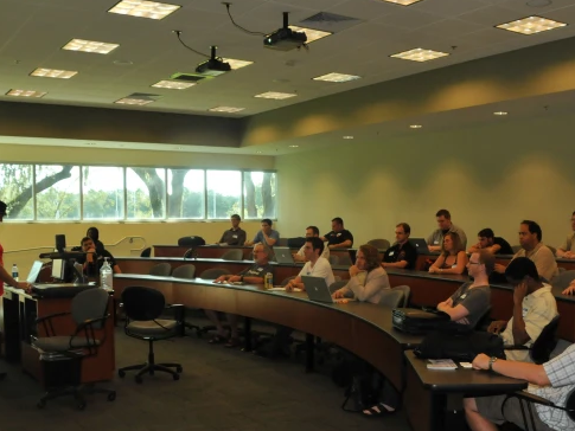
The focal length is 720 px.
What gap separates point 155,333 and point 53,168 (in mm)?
9183

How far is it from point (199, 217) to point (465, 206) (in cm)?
684

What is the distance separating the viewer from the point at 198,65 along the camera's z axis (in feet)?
28.1

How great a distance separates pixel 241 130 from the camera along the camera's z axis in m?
15.0

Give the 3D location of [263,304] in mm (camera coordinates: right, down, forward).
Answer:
(-248, 955, 7661)

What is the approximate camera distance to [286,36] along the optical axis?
659cm

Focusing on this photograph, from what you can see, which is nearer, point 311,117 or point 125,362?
point 125,362

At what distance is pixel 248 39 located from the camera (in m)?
8.17

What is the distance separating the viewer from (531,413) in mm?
3473

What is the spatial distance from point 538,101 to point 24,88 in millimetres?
7644

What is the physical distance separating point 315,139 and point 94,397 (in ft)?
26.8

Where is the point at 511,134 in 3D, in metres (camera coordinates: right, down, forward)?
(3.60, -1.31, 11.35)

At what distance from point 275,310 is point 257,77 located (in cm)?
421

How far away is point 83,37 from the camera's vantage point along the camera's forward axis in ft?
26.9

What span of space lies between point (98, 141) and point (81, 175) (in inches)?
73.5

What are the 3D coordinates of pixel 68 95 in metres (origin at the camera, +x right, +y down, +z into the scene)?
(-3.55, -1.95, 12.15)

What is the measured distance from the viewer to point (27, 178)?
48.6 feet

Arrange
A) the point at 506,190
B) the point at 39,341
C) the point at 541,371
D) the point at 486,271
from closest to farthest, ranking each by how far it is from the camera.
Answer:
the point at 541,371 < the point at 486,271 < the point at 39,341 < the point at 506,190

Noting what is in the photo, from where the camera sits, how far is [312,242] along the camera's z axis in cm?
738

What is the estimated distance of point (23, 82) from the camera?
431 inches

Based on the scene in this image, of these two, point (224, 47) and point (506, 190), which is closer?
point (224, 47)

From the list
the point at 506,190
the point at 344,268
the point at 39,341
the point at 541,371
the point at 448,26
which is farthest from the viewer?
the point at 506,190

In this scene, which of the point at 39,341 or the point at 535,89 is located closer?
the point at 39,341
